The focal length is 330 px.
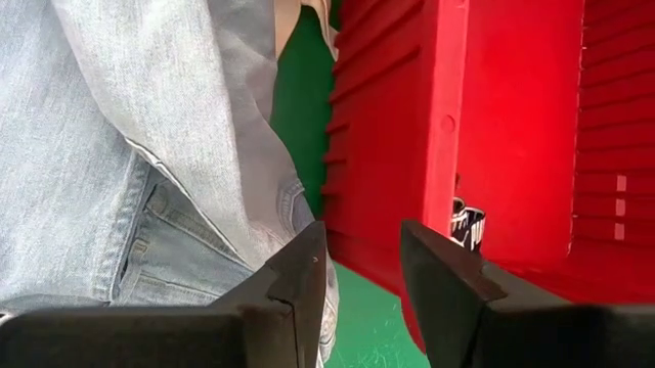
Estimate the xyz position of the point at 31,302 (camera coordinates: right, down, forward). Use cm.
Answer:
(-18.3, 7.2, 20.2)

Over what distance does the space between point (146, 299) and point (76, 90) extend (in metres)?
0.149

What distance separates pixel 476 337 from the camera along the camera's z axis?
0.061 metres

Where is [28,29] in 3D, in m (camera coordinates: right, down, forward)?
(-0.187, -0.098, 0.206)

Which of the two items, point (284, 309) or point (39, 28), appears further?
point (39, 28)

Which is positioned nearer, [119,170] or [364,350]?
[119,170]

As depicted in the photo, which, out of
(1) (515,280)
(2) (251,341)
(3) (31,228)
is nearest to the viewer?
(2) (251,341)

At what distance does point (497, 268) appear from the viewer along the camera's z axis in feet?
0.233

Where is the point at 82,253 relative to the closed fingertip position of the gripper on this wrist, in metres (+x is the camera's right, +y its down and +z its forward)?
(-0.170, 0.026, 0.104)

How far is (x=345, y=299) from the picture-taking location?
1.199 ft

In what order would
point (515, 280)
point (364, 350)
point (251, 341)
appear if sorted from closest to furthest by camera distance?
point (251, 341)
point (515, 280)
point (364, 350)

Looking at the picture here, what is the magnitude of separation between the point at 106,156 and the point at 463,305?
0.802ft

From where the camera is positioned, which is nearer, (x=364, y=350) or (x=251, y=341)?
(x=251, y=341)

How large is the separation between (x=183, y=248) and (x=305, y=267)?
0.207 metres

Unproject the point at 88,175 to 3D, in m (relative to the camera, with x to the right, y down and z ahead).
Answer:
(-0.161, -0.007, 0.222)

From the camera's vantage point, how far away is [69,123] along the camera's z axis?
0.700 feet

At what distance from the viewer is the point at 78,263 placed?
0.212 meters

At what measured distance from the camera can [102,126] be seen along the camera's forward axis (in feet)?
0.729

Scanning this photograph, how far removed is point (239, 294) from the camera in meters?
0.060

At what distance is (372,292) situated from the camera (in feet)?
1.253

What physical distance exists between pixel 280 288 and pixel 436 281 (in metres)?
0.037

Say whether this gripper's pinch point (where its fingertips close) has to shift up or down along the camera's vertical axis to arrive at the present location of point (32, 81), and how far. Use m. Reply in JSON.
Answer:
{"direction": "up", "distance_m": 0.084}

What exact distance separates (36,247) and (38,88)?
0.100 m

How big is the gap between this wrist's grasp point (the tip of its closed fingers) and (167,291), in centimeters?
19.7

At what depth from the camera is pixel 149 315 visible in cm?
3.5

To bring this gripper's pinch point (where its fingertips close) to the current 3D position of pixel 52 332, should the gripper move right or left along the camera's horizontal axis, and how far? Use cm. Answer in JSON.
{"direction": "left", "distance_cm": 4.0}

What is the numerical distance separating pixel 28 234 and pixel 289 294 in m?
0.228
